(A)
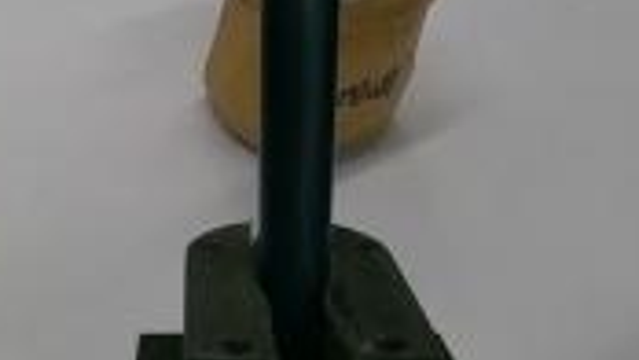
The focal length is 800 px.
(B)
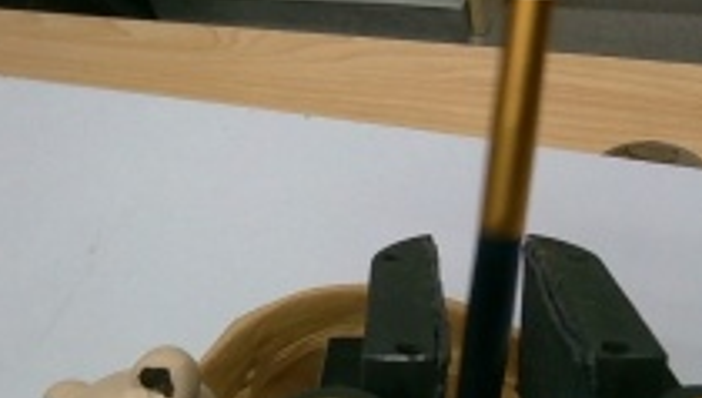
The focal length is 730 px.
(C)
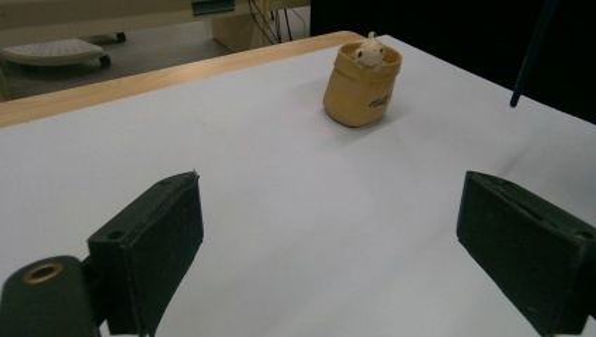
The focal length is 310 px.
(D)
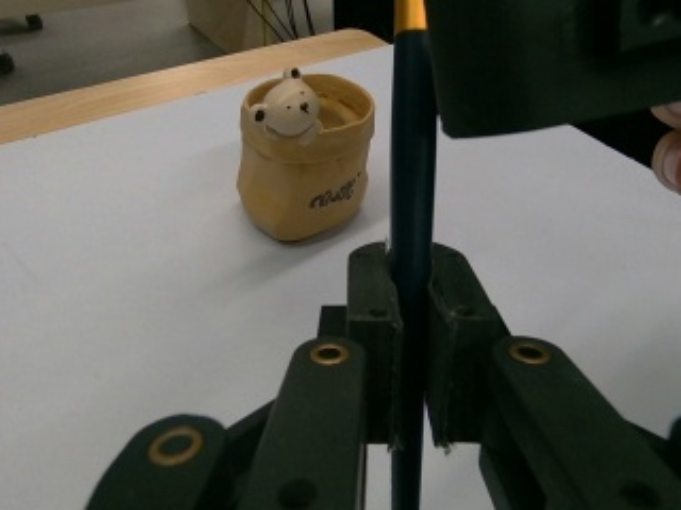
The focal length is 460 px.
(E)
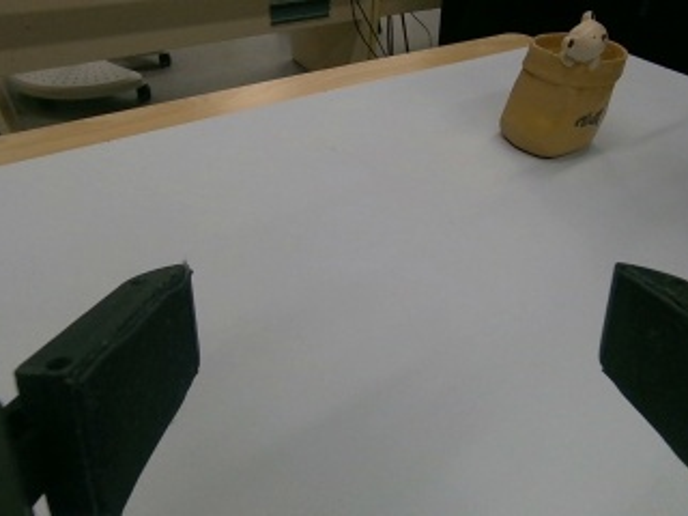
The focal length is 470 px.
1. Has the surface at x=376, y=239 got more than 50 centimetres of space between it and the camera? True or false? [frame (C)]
False
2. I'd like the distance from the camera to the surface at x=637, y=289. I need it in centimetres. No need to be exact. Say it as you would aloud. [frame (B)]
Twenty-two centimetres
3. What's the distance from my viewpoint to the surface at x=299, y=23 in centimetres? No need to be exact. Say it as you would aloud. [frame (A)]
Eight centimetres
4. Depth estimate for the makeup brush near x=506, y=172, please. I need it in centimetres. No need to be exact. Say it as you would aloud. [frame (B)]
Nine centimetres
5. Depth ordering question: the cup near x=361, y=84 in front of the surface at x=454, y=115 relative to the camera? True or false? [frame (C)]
True
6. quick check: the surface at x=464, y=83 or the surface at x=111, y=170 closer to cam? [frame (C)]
The surface at x=111, y=170
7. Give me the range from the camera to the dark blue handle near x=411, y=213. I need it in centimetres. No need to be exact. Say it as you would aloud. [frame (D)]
Seven centimetres
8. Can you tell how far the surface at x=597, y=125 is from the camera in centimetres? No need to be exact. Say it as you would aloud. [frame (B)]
Thirty-two centimetres
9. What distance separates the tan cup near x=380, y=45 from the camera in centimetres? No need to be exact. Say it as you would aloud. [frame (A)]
Thirty centimetres
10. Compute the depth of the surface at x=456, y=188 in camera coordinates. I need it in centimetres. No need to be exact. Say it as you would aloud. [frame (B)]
Twenty-eight centimetres
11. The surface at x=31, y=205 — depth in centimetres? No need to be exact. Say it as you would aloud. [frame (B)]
Thirty-three centimetres
